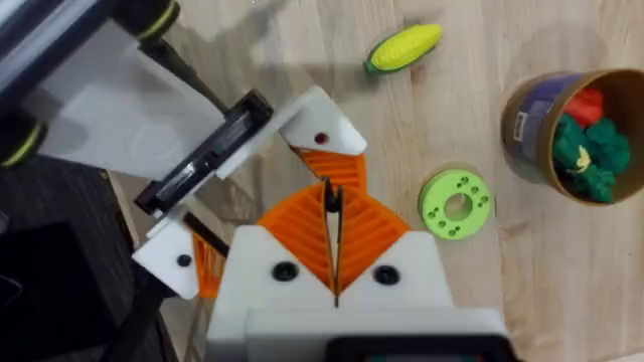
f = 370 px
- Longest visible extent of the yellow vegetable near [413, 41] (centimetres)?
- 9.2 cm
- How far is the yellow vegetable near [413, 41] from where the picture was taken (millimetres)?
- 385 mm
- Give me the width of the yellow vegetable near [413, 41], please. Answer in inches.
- 1.3 in
